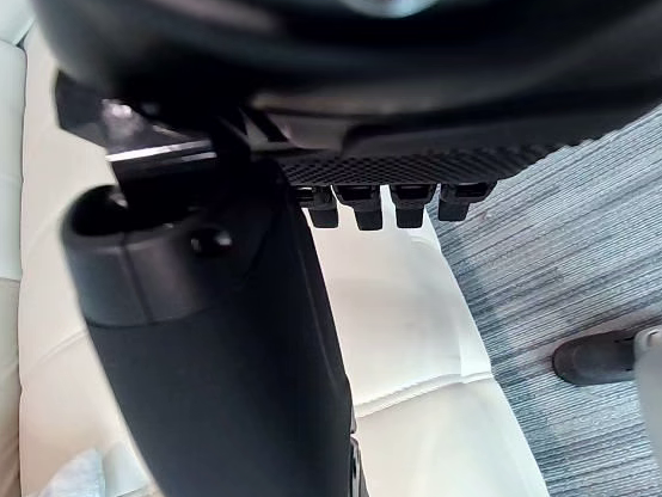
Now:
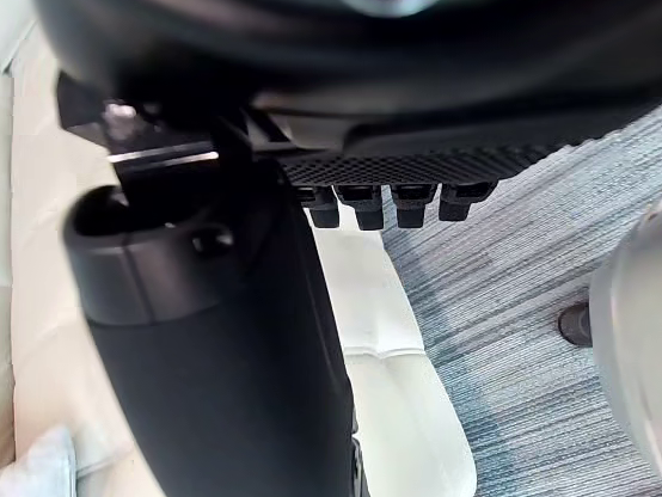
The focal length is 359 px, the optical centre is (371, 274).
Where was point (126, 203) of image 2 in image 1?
on the gripper
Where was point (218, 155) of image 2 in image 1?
on the gripper
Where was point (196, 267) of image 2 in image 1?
on the gripper
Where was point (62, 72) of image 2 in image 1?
on the gripper
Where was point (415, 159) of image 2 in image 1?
on the gripper
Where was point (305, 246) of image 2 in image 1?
on the gripper
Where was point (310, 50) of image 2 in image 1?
on the gripper
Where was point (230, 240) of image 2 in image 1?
on the gripper
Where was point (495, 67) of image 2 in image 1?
on the gripper
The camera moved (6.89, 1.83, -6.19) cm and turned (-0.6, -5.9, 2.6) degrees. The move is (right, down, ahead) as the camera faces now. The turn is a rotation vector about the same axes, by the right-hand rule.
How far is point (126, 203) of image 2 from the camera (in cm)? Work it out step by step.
Match in image 1: it moves with the camera, so can't triangulate
Depth ≈ 5.2 cm
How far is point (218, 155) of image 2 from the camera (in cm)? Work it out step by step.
Match in image 1: it moves with the camera, so can't triangulate
Depth ≈ 5.1 cm
